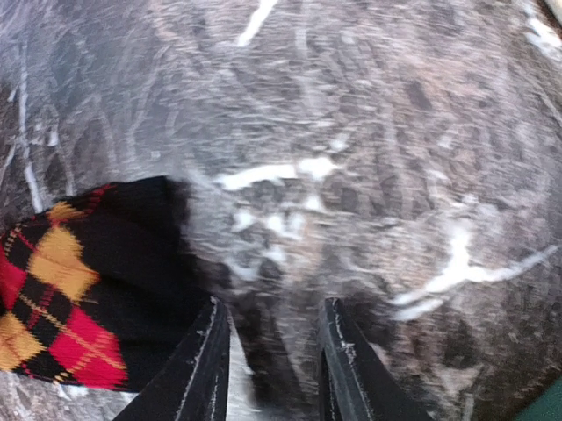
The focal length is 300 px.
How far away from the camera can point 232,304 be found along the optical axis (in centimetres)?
9.8

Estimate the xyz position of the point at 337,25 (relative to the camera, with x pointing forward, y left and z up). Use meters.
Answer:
(0.099, -0.025, 0.071)

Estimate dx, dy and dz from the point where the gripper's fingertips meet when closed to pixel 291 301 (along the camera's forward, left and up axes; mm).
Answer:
(14, -5, 1)

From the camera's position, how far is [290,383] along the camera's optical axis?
0.302 ft

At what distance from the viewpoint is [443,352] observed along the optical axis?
0.274ft

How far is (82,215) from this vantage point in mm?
98

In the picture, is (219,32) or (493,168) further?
(219,32)

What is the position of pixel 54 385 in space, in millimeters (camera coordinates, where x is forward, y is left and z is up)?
(112, 115, -92)

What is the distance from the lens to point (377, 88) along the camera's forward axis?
3.72 inches

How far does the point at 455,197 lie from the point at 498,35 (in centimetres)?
7.7

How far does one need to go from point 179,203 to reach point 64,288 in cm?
6.1

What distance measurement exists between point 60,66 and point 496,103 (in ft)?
0.688

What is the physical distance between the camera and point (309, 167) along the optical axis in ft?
0.317

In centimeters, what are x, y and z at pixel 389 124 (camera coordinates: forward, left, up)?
(9.3, -3.9, 2.9)

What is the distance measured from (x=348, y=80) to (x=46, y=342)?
0.165m

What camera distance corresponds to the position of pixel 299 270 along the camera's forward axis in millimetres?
95

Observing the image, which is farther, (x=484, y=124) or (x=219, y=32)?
(x=219, y=32)

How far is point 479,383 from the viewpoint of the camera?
0.079 metres

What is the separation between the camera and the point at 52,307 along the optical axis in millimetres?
101

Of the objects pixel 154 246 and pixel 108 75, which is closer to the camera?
pixel 154 246

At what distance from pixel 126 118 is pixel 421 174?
0.379ft

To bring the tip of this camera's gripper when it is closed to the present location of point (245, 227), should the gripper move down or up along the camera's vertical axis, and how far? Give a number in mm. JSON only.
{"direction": "up", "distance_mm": 25}

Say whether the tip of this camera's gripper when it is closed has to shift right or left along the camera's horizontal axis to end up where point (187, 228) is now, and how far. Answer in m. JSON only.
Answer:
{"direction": "left", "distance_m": 0.031}

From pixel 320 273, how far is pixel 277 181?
33 millimetres

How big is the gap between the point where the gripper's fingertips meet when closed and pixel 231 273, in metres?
0.025
